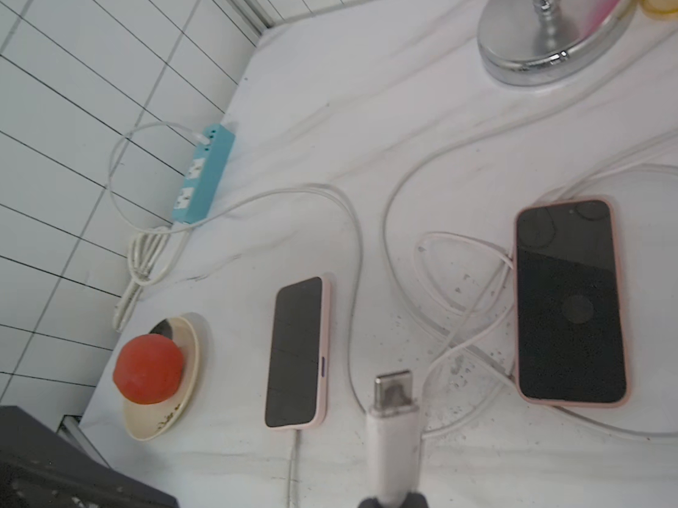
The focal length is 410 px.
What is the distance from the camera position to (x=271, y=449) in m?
0.420

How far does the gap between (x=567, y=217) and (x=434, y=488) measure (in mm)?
227

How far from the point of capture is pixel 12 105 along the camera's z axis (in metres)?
0.620

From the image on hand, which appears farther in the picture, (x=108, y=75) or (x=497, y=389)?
(x=108, y=75)

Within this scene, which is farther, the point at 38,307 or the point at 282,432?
the point at 38,307

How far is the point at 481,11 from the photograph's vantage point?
0.485 metres

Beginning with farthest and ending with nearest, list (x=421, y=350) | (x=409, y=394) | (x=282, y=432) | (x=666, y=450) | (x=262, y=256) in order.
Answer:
(x=262, y=256)
(x=282, y=432)
(x=421, y=350)
(x=666, y=450)
(x=409, y=394)

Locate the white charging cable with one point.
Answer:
(393, 454)

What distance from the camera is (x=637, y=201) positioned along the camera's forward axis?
0.955 feet

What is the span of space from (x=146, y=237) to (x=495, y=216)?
1.939 ft

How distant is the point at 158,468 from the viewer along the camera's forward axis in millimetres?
514

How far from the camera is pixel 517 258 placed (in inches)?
12.56

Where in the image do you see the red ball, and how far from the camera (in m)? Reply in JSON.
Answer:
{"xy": [148, 368], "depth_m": 0.521}

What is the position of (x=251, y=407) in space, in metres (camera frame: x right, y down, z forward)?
(-0.095, 0.160, 0.461)

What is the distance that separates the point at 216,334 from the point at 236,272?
8.1 cm

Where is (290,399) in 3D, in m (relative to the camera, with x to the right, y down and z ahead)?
(-0.047, 0.139, 0.420)

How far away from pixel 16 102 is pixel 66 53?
0.094 m

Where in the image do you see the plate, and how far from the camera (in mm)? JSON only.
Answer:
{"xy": [168, 418], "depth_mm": 527}

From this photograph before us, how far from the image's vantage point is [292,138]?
2.042 feet

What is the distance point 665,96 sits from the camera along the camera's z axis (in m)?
0.310
